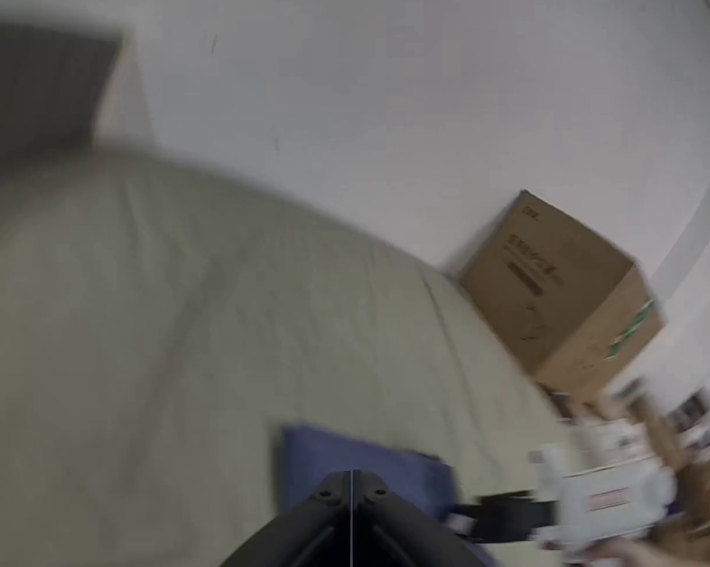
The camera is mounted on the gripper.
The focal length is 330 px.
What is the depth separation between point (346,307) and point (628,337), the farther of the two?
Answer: 33.4 cm
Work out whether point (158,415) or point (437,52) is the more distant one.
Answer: Point (437,52)
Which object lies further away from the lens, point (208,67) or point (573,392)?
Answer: Point (573,392)
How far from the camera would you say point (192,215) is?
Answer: 56.3 cm
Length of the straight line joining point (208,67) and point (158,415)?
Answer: 101.1 cm
